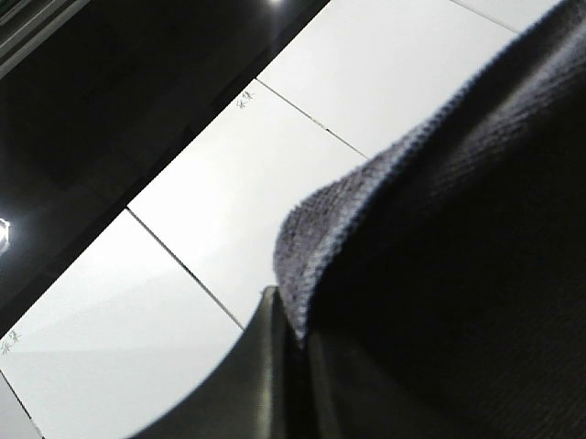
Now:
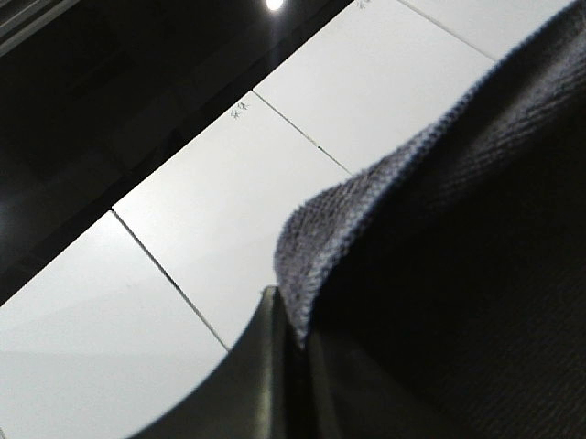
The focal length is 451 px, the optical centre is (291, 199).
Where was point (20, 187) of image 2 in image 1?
[41, 196]
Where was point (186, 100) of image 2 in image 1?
[194, 97]
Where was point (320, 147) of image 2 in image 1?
[328, 130]
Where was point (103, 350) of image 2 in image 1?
[128, 345]
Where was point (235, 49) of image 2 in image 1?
[240, 42]
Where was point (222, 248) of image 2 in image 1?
[238, 237]
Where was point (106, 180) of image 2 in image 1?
[123, 182]
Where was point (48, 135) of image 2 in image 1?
[64, 142]
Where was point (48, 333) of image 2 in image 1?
[75, 332]
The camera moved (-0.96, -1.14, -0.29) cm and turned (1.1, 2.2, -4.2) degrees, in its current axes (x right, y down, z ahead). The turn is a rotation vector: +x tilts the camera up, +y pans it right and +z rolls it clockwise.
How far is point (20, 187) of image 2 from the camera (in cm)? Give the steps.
Same point in image 1: (41, 196)
Lens distortion: small
Corrected for the turn = (41, 196) rotated by (-1.1, -2.2, 4.2) degrees = (19, 185)
Parallax in y = 185 - 187 = -2 px, too small to triangulate
Estimated depth ≈ 269.3 cm
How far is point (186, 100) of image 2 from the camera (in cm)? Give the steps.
Same point in image 1: (194, 97)
Lens distortion: small
Corrected for the turn = (194, 97) rotated by (-1.1, -2.2, 4.2) degrees = (184, 98)
Parallax in x = 184 - 186 = -2 px, too small to triangulate
Estimated depth ≈ 292.4 cm
